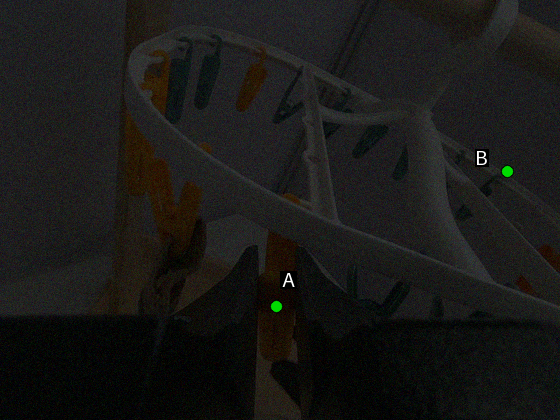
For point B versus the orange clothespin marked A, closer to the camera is the orange clothespin marked A.
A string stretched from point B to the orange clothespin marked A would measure 58.4 centimetres.
